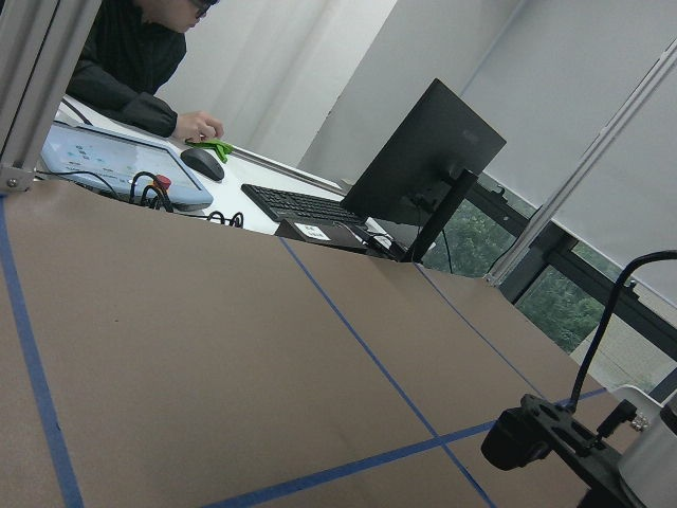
Of the spot at pixel (179, 459) and the spot at pixel (204, 158), nearest the camera position is the spot at pixel (179, 459).
The camera is separated from the spot at pixel (214, 132) by 130.2 cm.
Between the spot at pixel (20, 303) and the spot at pixel (66, 220), the lens is nearest to the spot at pixel (20, 303).
Out of the spot at pixel (325, 38) and the spot at pixel (246, 363), the one further from the camera is the spot at pixel (325, 38).
